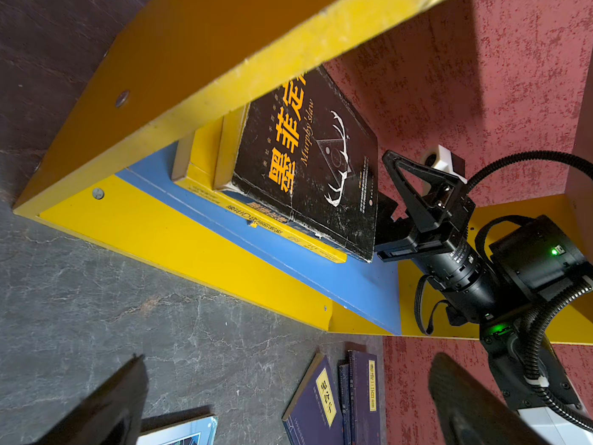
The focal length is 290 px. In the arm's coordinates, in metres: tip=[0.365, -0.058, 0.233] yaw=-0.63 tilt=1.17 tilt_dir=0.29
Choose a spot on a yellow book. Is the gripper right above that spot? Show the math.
Yellow book: pixel (197, 151)
Where the gripper would land: (37, 347)
Error right in the image ≈ 0.002 m
Error up in the image ≈ 0.099 m
Image right, in the arm's axes = (cos(yaw), sin(yaw)) = (cos(-0.63), sin(-0.63)) = (0.808, -0.589)
Image up, in the arm's axes = (-sin(yaw), cos(yaw)) = (0.589, 0.808)
Move = error right × image right + error up × image up = 0.002 × (0.808, -0.589) + 0.099 × (0.589, 0.808) = (0.060, 0.079) m
New position = tip + move = (0.365, -0.058) + (0.060, 0.079) = (0.425, 0.021) m
Length of the move = √(0.060² + 0.079²) = 0.099 m
Lined up (within 0.02 m)? 0.099 ≥ 0.02, so no
